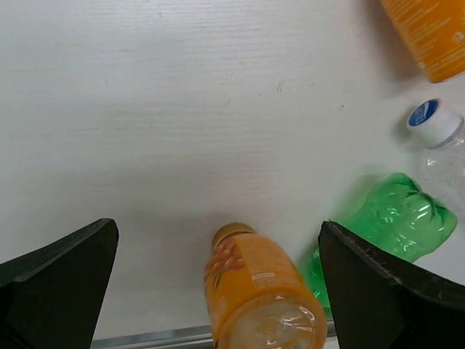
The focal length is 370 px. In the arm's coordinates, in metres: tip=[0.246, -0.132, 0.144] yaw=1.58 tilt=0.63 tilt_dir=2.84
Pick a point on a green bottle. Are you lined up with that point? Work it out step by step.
Green bottle: pixel (390, 224)
Spot straight below the gripper: (186, 158)
Offset right in the image ≈ 0.138 m
Offset up in the image ≈ -0.042 m
Image right, in the arm's axes = (cos(yaw), sin(yaw)) = (cos(1.58), sin(1.58)) = (-0.009, 1.000)
Image up, in the arm's axes = (-sin(yaw), cos(yaw)) = (-1.000, -0.009)
Move = offset right * image right + offset up * image up = 0.138 * (-0.009, 1.000) + (-0.042) * (-1.000, -0.009) = (0.041, 0.138) m
Target = tip + move = (0.246, -0.132) + (0.041, 0.138) = (0.287, 0.006) m
Distance to move = sqrt(0.041^2 + 0.138^2) = 0.144 m
Lined up (within 0.02 m)? 0.144 >= 0.02, so no
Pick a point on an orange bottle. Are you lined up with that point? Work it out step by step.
Orange bottle: pixel (262, 299)
Spot straight below the gripper: (186, 158)
Offset right in the image ≈ 0.027 m
Offset up in the image ≈ -0.050 m
Image right, in the arm's axes = (cos(yaw), sin(yaw)) = (cos(1.58), sin(1.58)) = (-0.009, 1.000)
Image up, in the arm's axes = (-sin(yaw), cos(yaw)) = (-1.000, -0.009)
Move = offset right * image right + offset up * image up = 0.027 * (-0.009, 1.000) + (-0.050) * (-1.000, -0.009) = (0.050, 0.027) m
Target = tip + move = (0.246, -0.132) + (0.050, 0.027) = (0.296, -0.105) m
Distance to move = sqrt(0.050^2 + 0.027^2) = 0.057 m
Lined up (within 0.02 m)? 0.057 >= 0.02, so no
